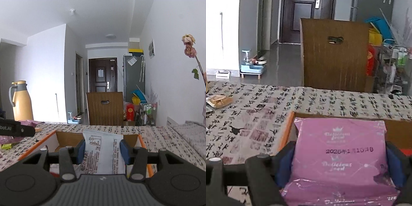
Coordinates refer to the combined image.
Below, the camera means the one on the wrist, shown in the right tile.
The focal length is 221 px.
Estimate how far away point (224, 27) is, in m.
2.392
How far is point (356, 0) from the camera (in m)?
2.842
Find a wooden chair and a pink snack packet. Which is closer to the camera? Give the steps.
Wooden chair: pixel (335, 54), depth: about 118.0 cm
Pink snack packet: pixel (342, 154), depth: about 13.1 cm
Depths: 13.1 < 118.0
Closer to the camera: pink snack packet
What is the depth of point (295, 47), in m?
4.240
